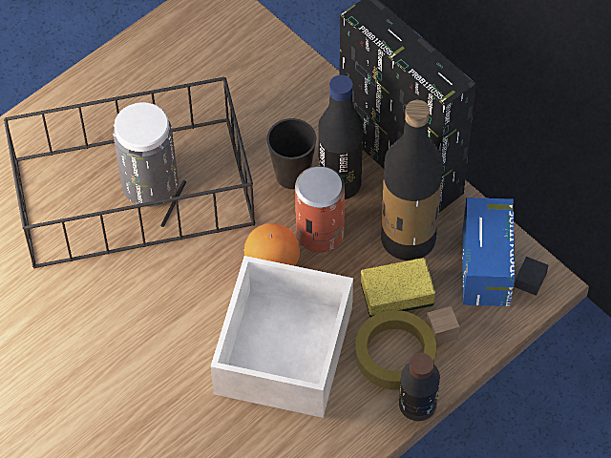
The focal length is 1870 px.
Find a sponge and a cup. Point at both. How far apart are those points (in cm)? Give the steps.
Sponge: pixel (397, 286), depth: about 249.4 cm
Cup: pixel (290, 150), depth: about 262.1 cm
Gap in the image plane: about 23.6 cm
Depth gap = 262.1 - 249.4 = 12.7 cm
Total distance = sqrt(gap in the image plane^2 + depth gap^2) = sqrt(23.6^2 + 12.7^2) = 26.8 cm
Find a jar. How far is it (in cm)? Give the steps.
Location: (145, 154)
Edge pixels: (116, 156), (173, 147)
Apparent size = sqrt((173 - 116)^2 + (156 - 147)^2) = 58 px
Real size: about 7.7 cm
Depth = focal length * real size / apparent size = 1870 * 7.7 / 58 = 248.3 cm
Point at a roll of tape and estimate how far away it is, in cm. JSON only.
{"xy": [384, 324], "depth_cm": 248.5}
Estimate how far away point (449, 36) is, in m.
3.17
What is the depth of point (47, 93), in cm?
271.1
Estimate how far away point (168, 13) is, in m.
2.79
